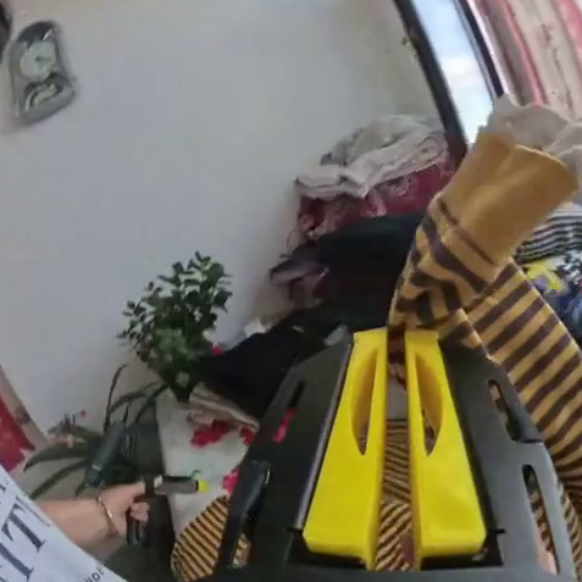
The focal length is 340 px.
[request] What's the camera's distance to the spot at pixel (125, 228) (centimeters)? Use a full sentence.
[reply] The camera sees the spot at pixel (125, 228) at a depth of 163.0 centimeters.
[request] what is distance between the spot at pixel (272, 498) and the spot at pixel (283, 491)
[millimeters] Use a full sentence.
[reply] The distance separating the spot at pixel (272, 498) and the spot at pixel (283, 491) is roughly 3 millimeters.
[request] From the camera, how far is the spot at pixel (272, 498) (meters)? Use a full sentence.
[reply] The spot at pixel (272, 498) lies at roughly 0.065 meters from the camera.
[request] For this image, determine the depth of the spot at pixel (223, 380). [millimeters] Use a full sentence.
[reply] The range from the camera to the spot at pixel (223, 380) is 1068 millimeters.
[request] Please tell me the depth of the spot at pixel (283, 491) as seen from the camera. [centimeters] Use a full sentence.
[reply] The z-distance from the camera to the spot at pixel (283, 491) is 6.6 centimeters.
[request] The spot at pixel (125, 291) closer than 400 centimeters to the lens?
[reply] yes
